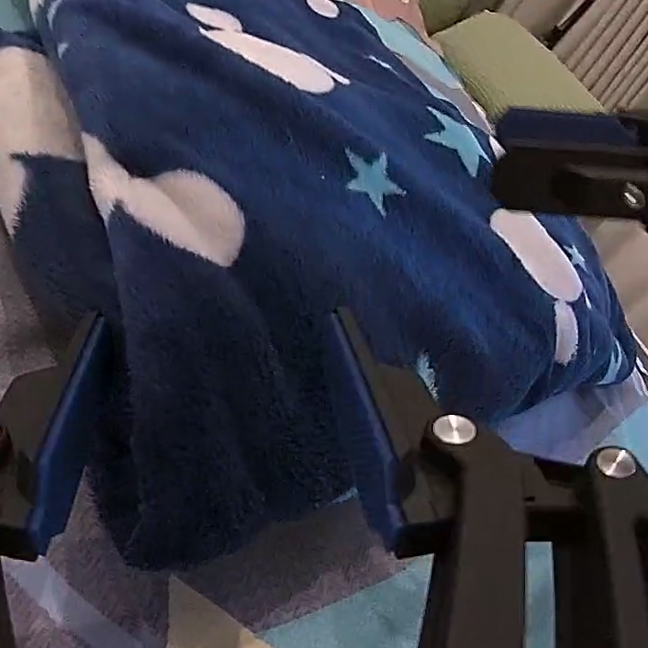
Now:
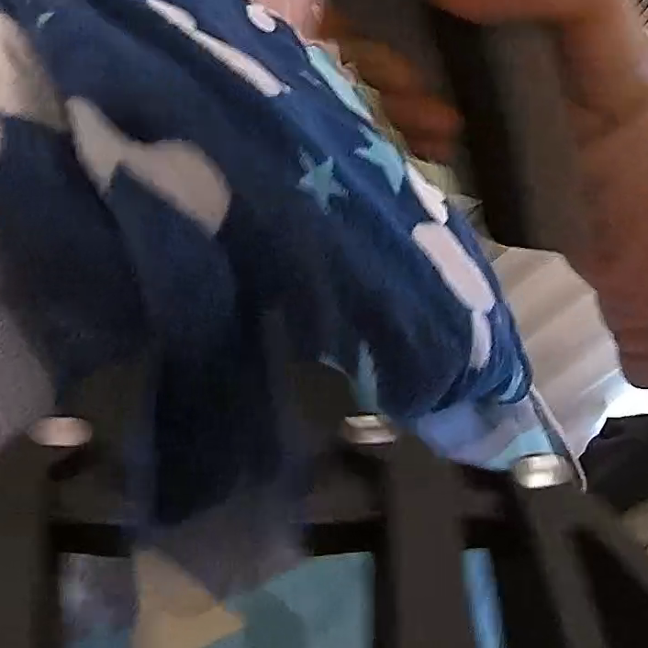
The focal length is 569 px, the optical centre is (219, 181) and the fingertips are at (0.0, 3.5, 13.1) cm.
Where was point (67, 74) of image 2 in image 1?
[81, 108]
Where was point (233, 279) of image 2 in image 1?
[246, 304]
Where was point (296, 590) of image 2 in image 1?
[344, 618]
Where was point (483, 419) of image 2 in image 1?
[581, 408]
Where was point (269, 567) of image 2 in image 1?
[314, 598]
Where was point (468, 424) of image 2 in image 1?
[562, 416]
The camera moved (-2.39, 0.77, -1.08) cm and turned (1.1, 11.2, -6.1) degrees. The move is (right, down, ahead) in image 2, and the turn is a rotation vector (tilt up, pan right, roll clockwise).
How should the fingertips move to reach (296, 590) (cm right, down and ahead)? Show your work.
In image 1: (344, 618)
Lens distortion: large, but it mostly cancels out here
Corrected for the turn = (344, 618) rotated by (-1.1, -11.2, 6.1) degrees = (185, 634)
Parallax in x = 185 − 296 = -111 px
Pixels from centre = 185 − 219 = -34 px
Depth = (focal length × move right − pixels from centre × move ahead) / parallax = (569 × (-2.39) − (-34) × (-1.08)) / (-111) = (-1359.91 − 36.72) / (-111) = -1396.63 / (-111) = 12.6 cm
Right of the camera ≈ 2.1 cm
Down from the camera ≈ 11.3 cm
Offset = (right, down, depth) − fingertips = (2.1, 11.3, 12.6) − (0.0, 3.5, 13.1) = (2.1, 7.8, -0.5) cm
If I closed now, would that point be between the fingertips? no
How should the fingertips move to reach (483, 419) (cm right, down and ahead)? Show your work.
In image 1: (581, 408)
Lens distortion: too large to triangulate
Depth ≈ 29.3 cm
Right of the camera ≈ 15.8 cm
Down from the camera ≈ 14.3 cm
Offset = (right, down, depth) − fingertips = (15.8, 14.3, 29.3) − (0.0, 3.5, 13.1) = (15.8, 10.8, 16.2) cm
If I closed now, would that point be between the fingertips? no
